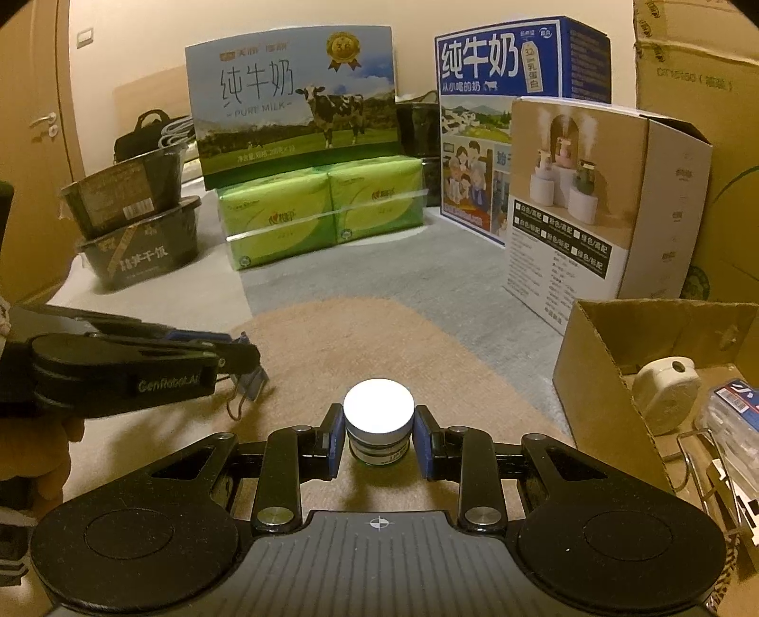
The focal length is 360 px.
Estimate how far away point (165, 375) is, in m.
0.118
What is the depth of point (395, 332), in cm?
28.0
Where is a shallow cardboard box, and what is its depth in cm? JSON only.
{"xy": [612, 339], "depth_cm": 19.3}
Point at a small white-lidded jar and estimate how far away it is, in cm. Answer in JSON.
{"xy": [378, 407], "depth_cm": 13.0}
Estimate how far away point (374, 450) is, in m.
0.129
